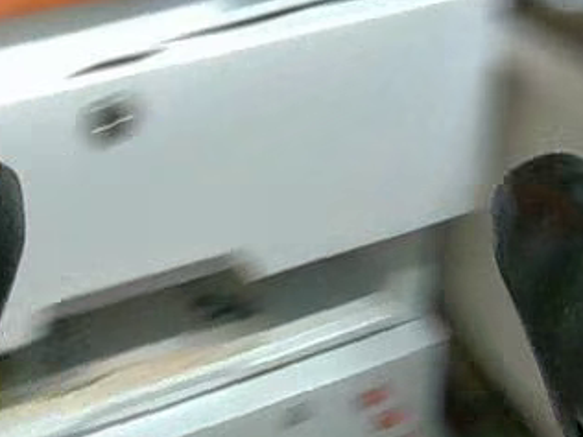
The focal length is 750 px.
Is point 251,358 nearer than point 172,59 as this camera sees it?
No

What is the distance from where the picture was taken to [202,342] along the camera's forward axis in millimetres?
512

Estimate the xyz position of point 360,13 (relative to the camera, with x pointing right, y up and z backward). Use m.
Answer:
(0.032, 0.097, -0.355)

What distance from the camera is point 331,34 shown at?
35.1 cm

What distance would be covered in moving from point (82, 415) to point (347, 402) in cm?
18.4

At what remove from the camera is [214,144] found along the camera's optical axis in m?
0.363

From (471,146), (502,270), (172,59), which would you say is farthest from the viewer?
(471,146)

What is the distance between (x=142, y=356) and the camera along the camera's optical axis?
20.11 inches

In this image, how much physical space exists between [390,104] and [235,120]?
3.22 inches

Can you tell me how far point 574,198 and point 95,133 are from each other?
28.0 centimetres

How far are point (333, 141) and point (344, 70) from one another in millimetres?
39

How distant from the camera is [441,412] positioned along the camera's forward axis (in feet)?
1.944

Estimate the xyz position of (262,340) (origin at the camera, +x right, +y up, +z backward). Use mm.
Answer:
(-21, -82, -519)

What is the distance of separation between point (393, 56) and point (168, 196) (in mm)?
130

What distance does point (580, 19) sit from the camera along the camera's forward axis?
0.393 meters

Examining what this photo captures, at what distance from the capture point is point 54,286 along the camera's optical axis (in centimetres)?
37.8

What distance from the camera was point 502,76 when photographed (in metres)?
0.379

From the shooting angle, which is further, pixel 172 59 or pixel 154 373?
pixel 154 373

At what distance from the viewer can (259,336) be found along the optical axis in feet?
1.700

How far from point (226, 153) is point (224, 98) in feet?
0.101

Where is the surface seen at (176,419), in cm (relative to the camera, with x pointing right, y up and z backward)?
(-7.9, -13.5, -51.1)

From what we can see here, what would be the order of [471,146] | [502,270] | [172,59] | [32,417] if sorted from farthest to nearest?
[32,417] > [471,146] > [172,59] > [502,270]

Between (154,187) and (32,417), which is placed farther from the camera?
(32,417)
